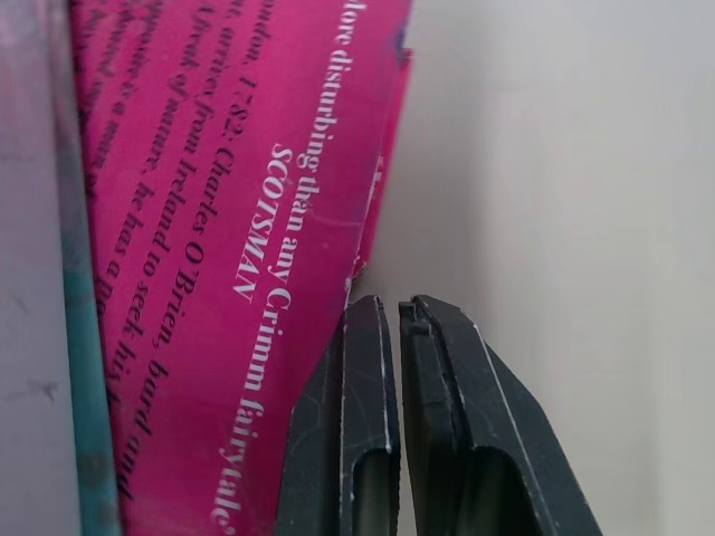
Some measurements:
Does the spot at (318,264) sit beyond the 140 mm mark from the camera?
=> no
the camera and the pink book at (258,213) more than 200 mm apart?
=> no
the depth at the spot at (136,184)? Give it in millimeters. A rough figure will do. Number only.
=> 102
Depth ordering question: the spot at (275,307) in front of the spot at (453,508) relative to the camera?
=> no
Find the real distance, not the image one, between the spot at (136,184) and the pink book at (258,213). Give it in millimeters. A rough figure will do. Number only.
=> 31
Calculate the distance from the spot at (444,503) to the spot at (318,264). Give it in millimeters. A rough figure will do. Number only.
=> 52
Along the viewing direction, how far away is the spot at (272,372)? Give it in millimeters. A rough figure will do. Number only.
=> 91
